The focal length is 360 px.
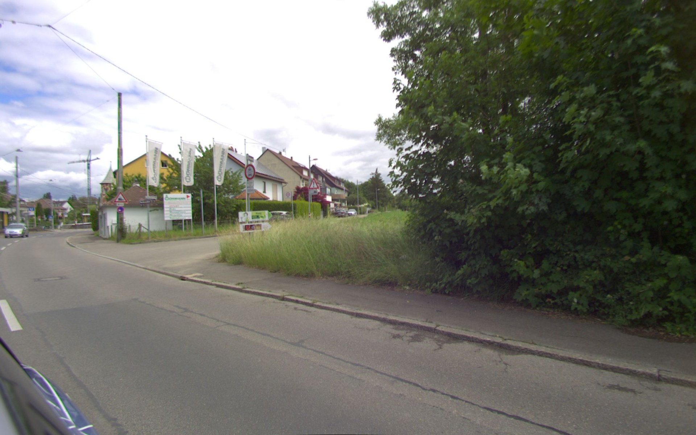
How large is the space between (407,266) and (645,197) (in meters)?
4.05

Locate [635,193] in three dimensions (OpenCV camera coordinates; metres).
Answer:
(3.75, -0.29, 4.63)

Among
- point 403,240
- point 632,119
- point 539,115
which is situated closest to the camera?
point 632,119

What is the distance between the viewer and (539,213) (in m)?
5.36

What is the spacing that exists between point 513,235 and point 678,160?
86.0 inches

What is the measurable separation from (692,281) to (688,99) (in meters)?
2.15

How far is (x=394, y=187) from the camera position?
23.3ft

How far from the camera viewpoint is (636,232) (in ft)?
15.4

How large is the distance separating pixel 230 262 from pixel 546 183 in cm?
936

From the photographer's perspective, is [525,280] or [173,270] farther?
[173,270]

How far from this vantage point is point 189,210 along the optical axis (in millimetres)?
24661

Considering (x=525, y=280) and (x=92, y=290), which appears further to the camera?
(x=92, y=290)

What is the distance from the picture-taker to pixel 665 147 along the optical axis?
413 centimetres

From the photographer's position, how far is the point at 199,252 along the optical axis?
657 inches

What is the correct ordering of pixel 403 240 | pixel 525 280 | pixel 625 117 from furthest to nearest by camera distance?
1. pixel 403 240
2. pixel 525 280
3. pixel 625 117

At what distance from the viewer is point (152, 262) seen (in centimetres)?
1360

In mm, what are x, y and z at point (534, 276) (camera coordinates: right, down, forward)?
(2949, 902, 5566)

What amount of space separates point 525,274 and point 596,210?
1.32 m

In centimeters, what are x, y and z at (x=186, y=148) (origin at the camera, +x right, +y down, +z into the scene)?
(-1178, -494, 2721)

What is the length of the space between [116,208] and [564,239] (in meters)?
26.2

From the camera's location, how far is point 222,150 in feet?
93.0

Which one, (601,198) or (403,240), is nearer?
(601,198)

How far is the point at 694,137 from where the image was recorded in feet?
14.6
